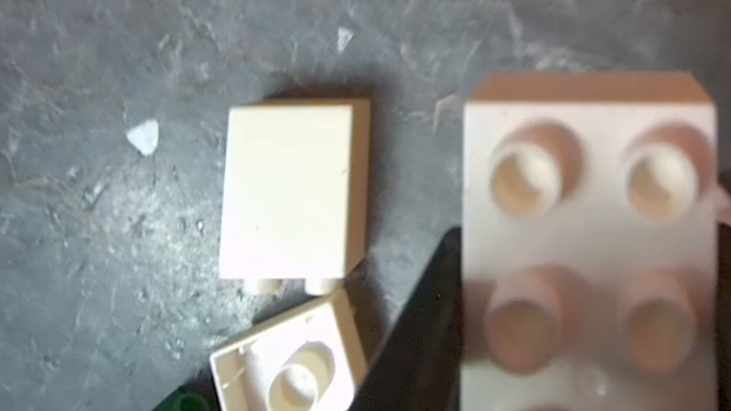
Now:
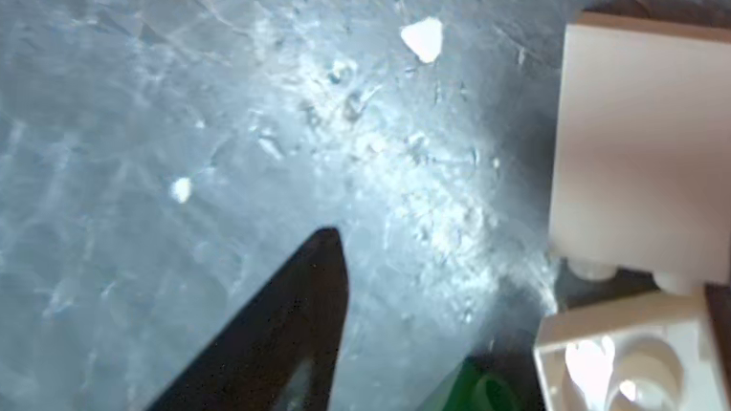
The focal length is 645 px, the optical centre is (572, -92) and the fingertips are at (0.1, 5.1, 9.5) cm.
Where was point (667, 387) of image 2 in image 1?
[313, 369]
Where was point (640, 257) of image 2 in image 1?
[285, 272]
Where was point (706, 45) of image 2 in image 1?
[325, 111]
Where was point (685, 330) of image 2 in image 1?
[322, 321]
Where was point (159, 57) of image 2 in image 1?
out of view
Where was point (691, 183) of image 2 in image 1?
[320, 214]
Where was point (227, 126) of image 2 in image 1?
out of view
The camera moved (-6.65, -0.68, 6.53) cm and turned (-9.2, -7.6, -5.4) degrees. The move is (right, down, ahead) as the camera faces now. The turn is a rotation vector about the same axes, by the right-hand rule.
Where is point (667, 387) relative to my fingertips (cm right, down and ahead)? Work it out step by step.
Same point in image 1: (313, 369)
Lens distortion: small
With the camera's turn undone = (313, 369) rotated by (9.2, 7.6, 5.4) degrees = (394, 194)
Disparity in x = 394 - 667 = -273 px
Pixels from centre = 394 - 572 = -178 px
Depth = (focal length · move right - pixels from centre · move ahead) / disparity = (645 · (-6.65) - (-178) · 6.53) / (-273) = (-4289.25 - (-1162.34)) / (-273) = -3126.91 / (-273) = 11.5 cm
Right of the camera ≈ 1.7 cm
Down from the camera ≈ 8.0 cm
Offset = (right, down, depth) - fingertips = (1.7, 8.0, 11.5) - (0.1, 5.1, 9.5) = (1.6, 2.9, 2.0) cm
If I closed now, would that point be between the fingertips? no
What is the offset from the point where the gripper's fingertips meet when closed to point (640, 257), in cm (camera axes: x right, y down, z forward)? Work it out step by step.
Same point in image 1: (285, 272)
Lens distortion: small
With the camera's turn undone = (285, 272) rotated by (9.2, 7.6, 5.4) degrees = (373, 111)
Disparity in x = 373 - 640 = -267 px
Pixels from centre = 373 - 572 = -199 px
Depth = (focal length · move right - pixels from centre · move ahead) / disparity = (645 · (-6.65) - (-199) · 6.53) / (-267) = (-4289.25 - (-1299.47)) / (-267) = -2989.78 / (-267) = 11.2 cm
Right of the camera ≈ 1.2 cm
Down from the camera ≈ 5.7 cm
Offset = (right, down, depth) - fingertips = (1.2, 5.7, 11.2) - (0.1, 5.1, 9.5) = (1.1, 0.6, 1.7) cm
If I closed now, would that point be between the fingertips? maybe
